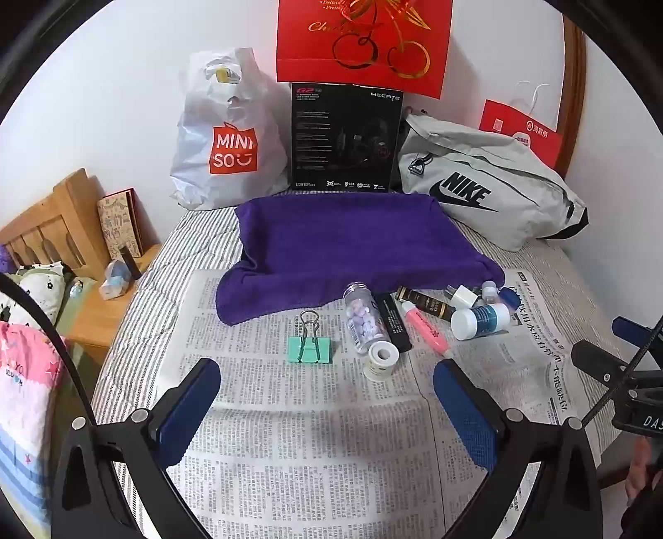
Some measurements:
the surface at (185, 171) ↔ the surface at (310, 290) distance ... 35 centimetres
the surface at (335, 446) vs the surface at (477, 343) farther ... the surface at (477, 343)
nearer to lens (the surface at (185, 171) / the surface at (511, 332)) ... the surface at (511, 332)
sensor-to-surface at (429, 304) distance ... 29 centimetres
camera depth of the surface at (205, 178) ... 39 centimetres
